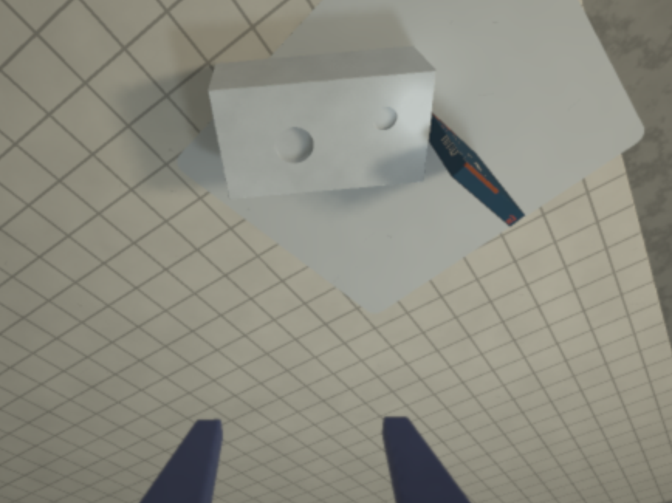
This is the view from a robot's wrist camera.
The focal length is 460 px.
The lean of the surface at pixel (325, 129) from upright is 90°.
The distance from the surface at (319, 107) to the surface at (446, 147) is 0.09 meters.
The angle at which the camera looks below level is 51°.
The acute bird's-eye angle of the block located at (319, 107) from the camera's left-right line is 1°.
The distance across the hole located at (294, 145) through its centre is 0.03 meters.
